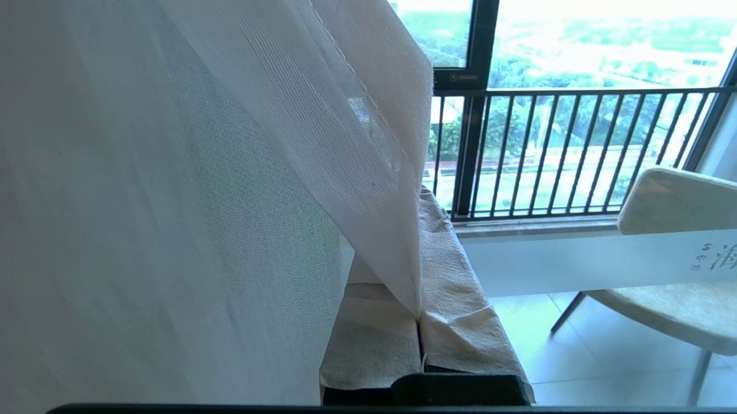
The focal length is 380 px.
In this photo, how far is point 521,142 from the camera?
1.95 m

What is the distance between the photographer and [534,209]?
2.17 meters

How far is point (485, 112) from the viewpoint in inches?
72.42

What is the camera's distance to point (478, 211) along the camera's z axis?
2184 mm

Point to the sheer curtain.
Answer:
(322, 144)

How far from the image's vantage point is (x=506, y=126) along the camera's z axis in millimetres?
1895

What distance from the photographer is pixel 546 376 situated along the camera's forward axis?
5.352 ft

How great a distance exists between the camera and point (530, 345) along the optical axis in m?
1.76

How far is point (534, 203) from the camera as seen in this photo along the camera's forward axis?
214.0 cm
